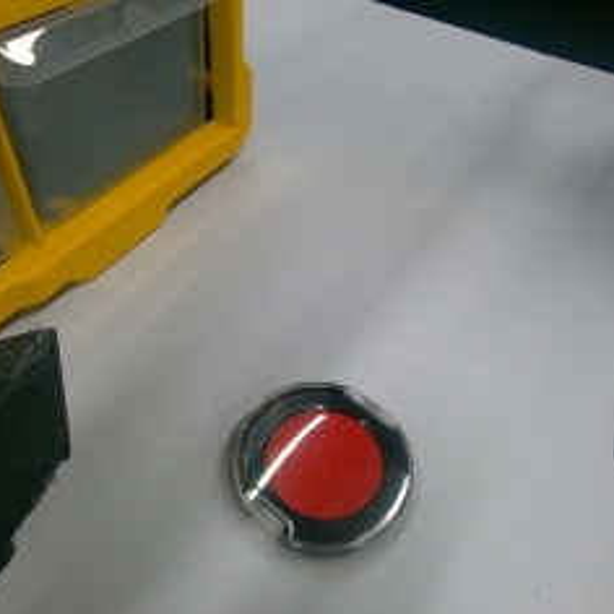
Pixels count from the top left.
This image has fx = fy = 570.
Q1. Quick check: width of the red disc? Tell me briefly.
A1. 4.0cm or so.

